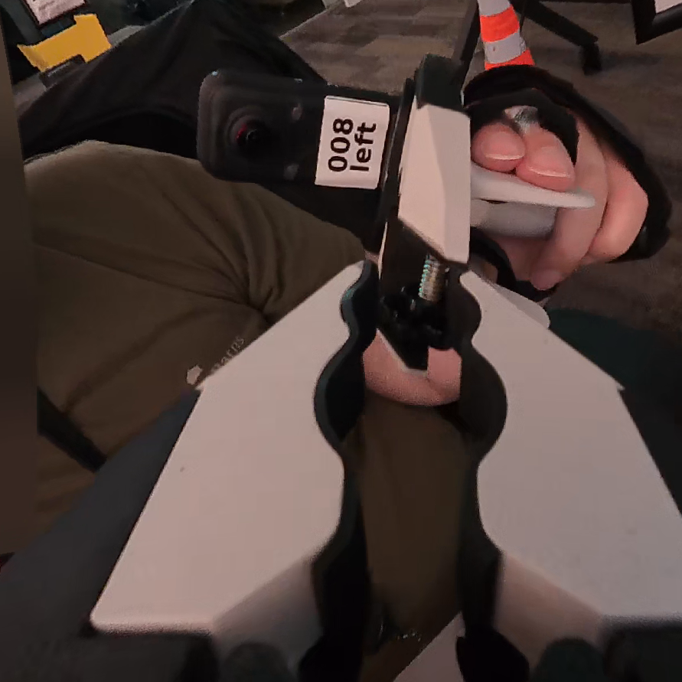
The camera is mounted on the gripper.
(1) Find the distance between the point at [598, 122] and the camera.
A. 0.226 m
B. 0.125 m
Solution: A
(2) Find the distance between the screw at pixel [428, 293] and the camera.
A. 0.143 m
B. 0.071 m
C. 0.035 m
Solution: A
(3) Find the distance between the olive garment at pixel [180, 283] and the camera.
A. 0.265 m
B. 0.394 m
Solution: B
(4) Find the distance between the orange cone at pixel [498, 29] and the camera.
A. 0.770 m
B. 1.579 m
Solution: B
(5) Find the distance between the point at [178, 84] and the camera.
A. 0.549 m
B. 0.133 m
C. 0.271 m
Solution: A
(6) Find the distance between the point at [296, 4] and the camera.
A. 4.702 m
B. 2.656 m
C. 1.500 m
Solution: A
